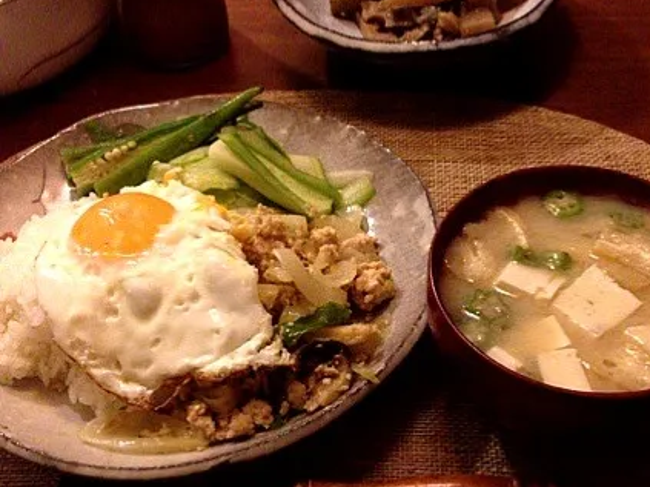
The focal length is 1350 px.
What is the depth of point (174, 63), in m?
0.69
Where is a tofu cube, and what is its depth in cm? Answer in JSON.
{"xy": [596, 303], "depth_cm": 47.3}
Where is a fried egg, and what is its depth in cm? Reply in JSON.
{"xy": [152, 292], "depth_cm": 49.0}
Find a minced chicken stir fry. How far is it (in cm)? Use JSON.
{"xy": [288, 304], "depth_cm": 52.5}
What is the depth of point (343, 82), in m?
0.68
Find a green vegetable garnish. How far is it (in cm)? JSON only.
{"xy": [149, 148], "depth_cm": 59.8}
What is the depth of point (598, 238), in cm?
49.2
